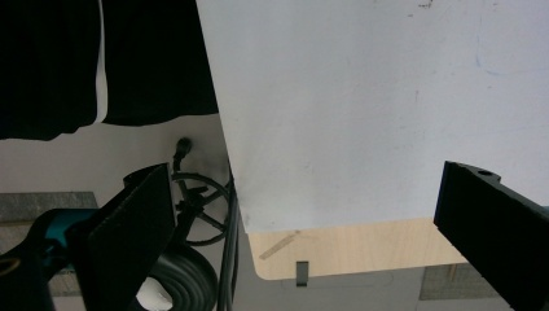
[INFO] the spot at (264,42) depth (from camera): 31 centimeters
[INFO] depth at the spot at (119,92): 41 centimeters
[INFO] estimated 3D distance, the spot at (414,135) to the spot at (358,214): 13 centimeters
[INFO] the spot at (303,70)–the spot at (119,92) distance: 27 centimeters
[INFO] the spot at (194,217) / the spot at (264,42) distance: 91 centimeters
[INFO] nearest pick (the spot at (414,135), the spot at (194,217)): the spot at (414,135)
